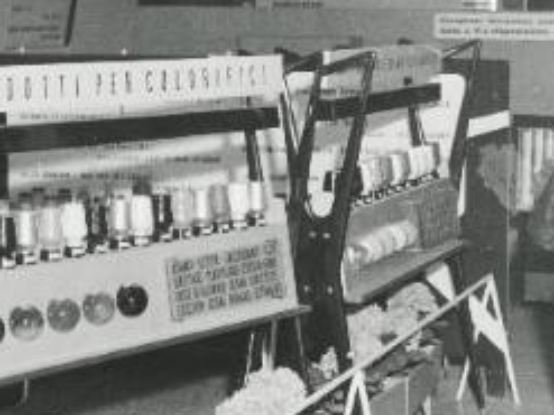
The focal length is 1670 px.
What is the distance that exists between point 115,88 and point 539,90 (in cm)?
580

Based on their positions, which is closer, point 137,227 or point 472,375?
point 137,227

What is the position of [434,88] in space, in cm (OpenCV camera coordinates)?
(75, -57, 799)

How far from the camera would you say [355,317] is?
23.7ft

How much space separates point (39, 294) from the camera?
18.2 feet

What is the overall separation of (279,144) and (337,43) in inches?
113

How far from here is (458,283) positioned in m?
8.43

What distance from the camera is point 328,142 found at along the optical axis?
28.0 ft

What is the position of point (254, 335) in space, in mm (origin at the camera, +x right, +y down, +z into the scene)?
(-102, 574, 7591)

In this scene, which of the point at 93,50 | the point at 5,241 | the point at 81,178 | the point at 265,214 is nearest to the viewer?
the point at 5,241

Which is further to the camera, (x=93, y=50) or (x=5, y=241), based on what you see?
(x=93, y=50)

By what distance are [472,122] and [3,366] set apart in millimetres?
4065

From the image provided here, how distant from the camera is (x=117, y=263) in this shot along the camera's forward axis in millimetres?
5857

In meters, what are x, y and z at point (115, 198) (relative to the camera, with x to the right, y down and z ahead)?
(-0.58, -0.03, 6.00)

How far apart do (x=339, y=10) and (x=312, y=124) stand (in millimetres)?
4481

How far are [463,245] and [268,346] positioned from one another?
62.1 inches

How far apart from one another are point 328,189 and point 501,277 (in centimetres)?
220

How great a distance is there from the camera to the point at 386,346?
6512 mm

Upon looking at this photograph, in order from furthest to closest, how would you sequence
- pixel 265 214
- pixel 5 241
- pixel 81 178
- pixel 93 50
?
1. pixel 93 50
2. pixel 81 178
3. pixel 265 214
4. pixel 5 241

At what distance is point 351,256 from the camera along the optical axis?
718cm

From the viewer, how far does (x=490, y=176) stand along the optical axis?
8.93m

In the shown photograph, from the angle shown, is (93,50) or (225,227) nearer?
(225,227)

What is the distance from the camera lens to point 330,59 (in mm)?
8416
